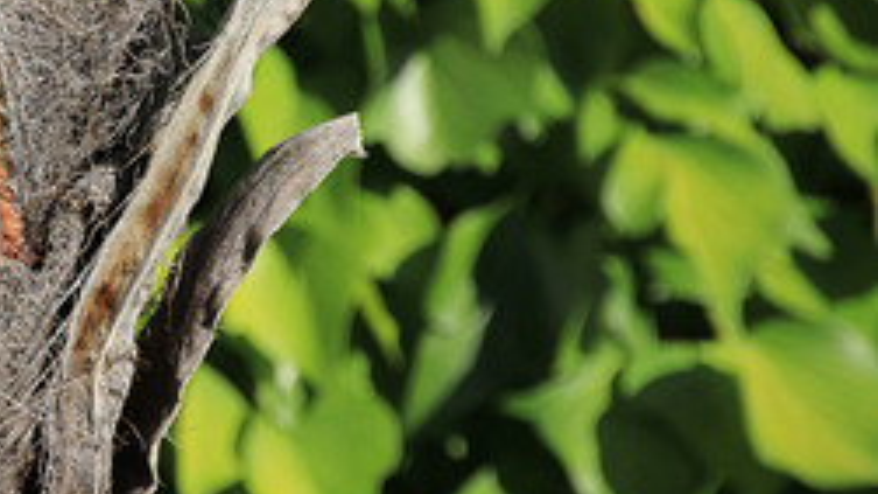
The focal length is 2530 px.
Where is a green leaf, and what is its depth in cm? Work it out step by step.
Pixel: (449, 317)
Edge pixels: (418, 425), (480, 208)
Size in pixels = √((480 - 418)² + (425 - 208)²) = 226 px
Actual size ≈ 8.7 cm
Distance = focal length × actual size / size in pixels = 2530 × 8.7 / 226 = 97.4 cm
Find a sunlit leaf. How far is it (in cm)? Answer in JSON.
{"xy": [578, 439], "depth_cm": 98.2}
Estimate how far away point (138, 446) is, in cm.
74.6
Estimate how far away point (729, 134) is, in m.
0.976
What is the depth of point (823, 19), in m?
1.004
